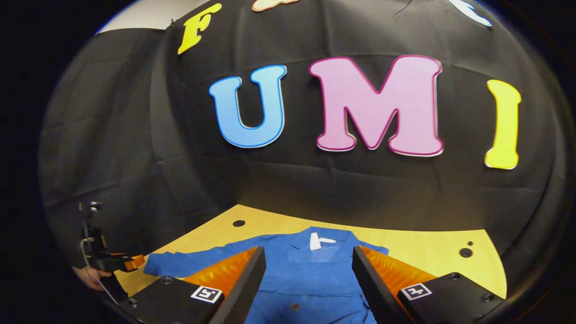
Q: Give me the direct distance from the blue button-up garment at pixel [307, 291] to the wooden table at pixel [424, 248].
A: 6 in
B: 16 in
C: 10 in
A: B
Q: Could you tell me how far apart pixel [205, 277] and pixel [194, 163] really are?
A: 36 in
B: 58 in
C: 23 in
A: A
Q: How far away does the wooden table at pixel [424, 248] sit from the point where this was shot?
A: 45 in
B: 16 in
C: 32 in
D: 22 in
A: B
Q: Please report the distance between the lens and the blue button-up garment at pixel [307, 291].
A: 13 in
B: 23 in
A: A
Q: Range to pixel [397, 268]?
A: 13 in
B: 2 in
C: 3 in
D: 7 in
A: C
